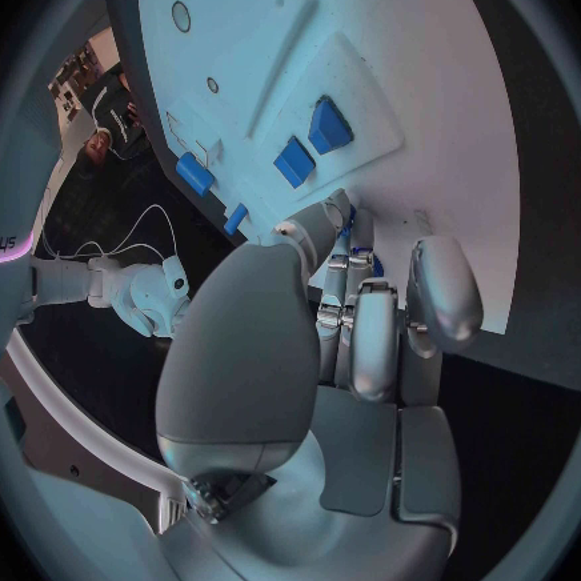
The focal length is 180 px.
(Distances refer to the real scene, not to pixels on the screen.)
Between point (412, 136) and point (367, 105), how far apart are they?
26mm

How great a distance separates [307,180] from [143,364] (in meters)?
1.416

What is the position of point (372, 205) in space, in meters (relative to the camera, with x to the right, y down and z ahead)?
(0.062, -0.051, 0.121)

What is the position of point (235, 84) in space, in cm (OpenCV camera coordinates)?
(-4.0, -11.3, 8.9)

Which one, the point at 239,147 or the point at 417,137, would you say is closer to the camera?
the point at 417,137

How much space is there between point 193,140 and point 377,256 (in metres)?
0.223

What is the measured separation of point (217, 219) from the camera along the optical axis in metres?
0.500

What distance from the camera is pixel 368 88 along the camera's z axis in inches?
2.27

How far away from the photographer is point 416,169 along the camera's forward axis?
7.7cm

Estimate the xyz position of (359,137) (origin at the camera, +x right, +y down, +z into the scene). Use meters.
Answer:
(0.037, -0.066, 0.079)

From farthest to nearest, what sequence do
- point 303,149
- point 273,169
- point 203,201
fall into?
point 203,201 > point 273,169 > point 303,149

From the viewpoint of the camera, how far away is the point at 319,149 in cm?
8.0

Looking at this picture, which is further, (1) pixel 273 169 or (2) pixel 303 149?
(1) pixel 273 169

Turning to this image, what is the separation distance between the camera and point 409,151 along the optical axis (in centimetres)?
7.1

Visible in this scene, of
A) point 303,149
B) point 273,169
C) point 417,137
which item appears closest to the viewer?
point 417,137

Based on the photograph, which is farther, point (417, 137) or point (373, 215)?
point (373, 215)

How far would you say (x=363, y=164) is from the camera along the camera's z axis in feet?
0.300

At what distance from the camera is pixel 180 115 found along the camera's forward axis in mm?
141

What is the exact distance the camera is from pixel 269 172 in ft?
0.530

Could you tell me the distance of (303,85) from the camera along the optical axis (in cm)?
7.2

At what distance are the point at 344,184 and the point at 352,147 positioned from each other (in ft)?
0.121

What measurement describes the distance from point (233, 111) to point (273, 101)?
39 mm
